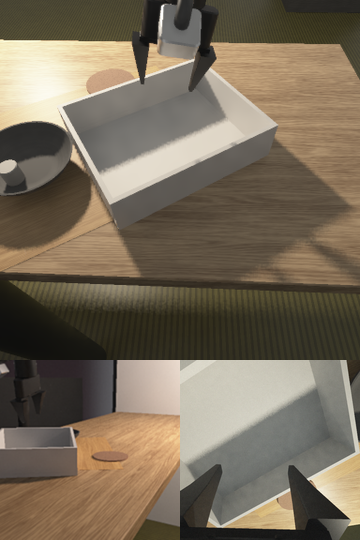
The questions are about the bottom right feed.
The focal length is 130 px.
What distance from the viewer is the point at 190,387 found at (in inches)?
6.89

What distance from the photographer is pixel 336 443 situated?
251mm

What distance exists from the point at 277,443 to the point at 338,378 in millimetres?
132

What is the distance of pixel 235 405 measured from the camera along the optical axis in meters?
0.200

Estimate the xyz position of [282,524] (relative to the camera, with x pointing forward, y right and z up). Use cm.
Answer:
(38.1, 3.4, -21.2)

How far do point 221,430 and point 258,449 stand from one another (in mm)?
72

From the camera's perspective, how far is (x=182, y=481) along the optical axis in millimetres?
197

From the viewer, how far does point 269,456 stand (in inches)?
10.17

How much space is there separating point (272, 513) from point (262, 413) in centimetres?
26.3

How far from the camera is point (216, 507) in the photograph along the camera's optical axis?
240 millimetres

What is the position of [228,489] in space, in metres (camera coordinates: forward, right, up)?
(0.272, -0.086, -0.081)

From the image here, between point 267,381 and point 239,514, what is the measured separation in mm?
219

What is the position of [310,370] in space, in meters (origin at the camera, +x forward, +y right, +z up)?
(0.204, 0.061, 0.121)

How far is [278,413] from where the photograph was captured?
223 mm

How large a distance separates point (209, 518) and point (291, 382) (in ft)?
0.826

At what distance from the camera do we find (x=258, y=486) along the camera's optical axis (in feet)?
0.842

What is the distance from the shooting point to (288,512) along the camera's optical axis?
361mm
